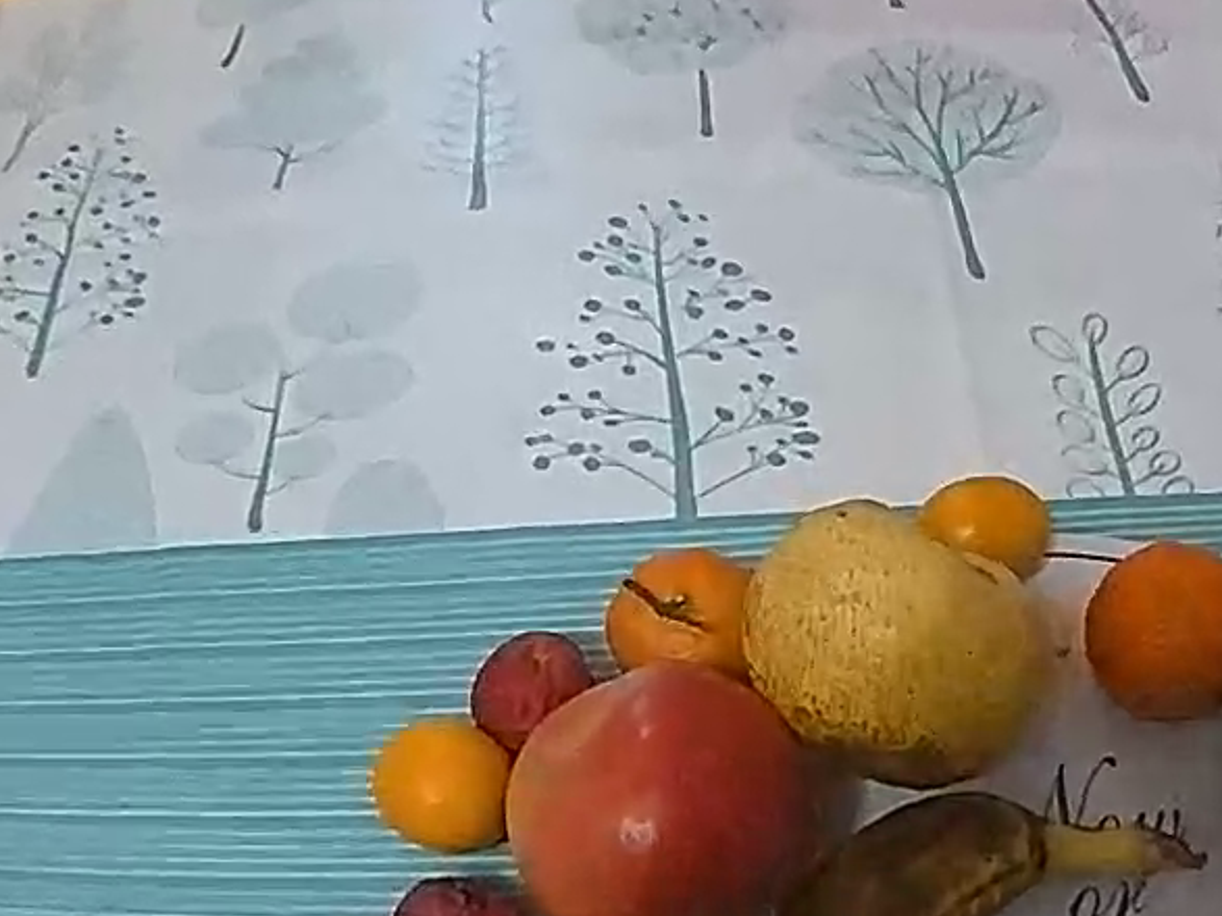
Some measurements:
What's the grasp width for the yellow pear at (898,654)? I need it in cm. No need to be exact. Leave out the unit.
7
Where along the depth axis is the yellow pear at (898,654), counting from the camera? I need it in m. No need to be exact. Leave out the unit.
0.26
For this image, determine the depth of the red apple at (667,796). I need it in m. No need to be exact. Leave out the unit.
0.25
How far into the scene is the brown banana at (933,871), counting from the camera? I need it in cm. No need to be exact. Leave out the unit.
28
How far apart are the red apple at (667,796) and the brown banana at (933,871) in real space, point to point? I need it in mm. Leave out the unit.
65
